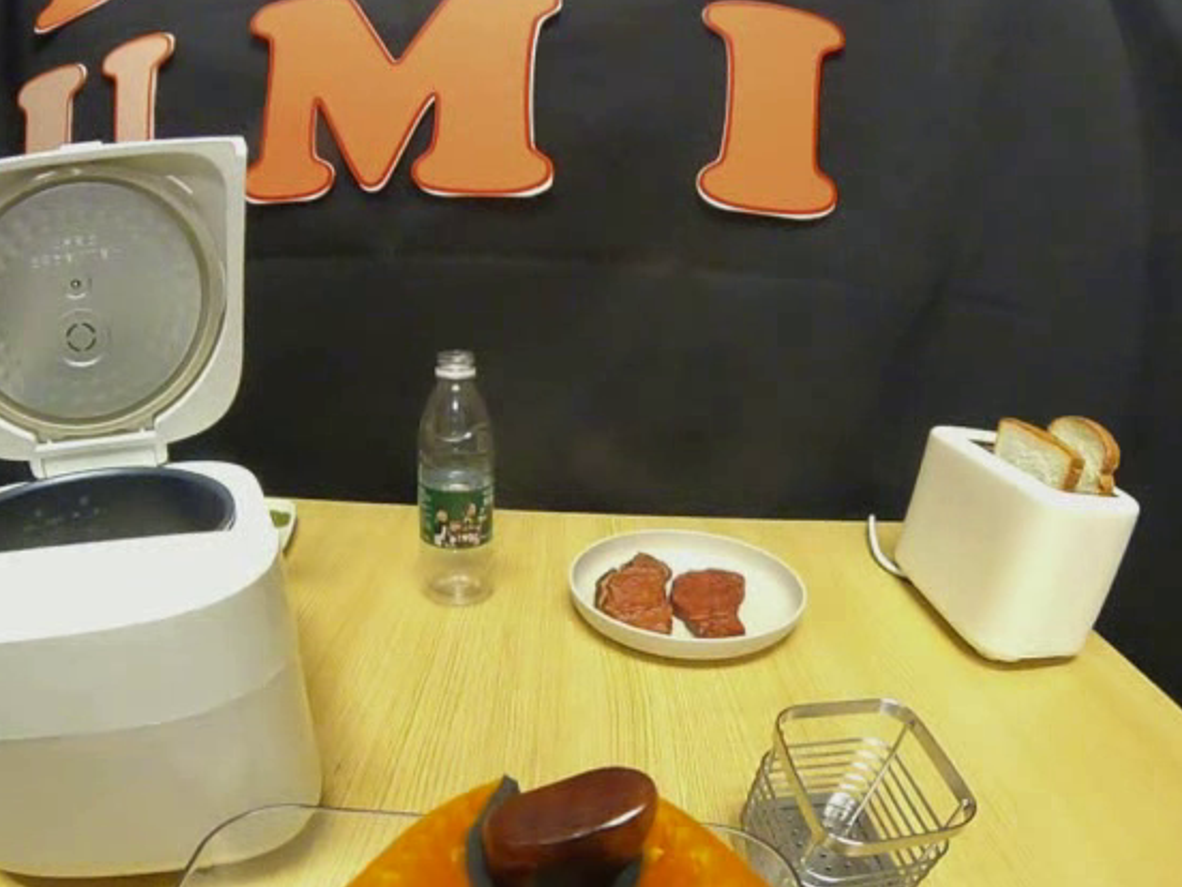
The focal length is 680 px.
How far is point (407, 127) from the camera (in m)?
0.628
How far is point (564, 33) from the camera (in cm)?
57.9
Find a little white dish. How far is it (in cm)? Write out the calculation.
Location: (694, 549)
Endpoints: (571, 586), (806, 603)
Size in pixels = sqrt((806 - 571)^2 + (603 - 586)^2) = 236 px
True size ≈ 19.9 cm
Distance from the camera = focal length * true size / size in pixels = 680 * 19.9 / 236 = 57.3 cm
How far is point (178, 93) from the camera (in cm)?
60.6
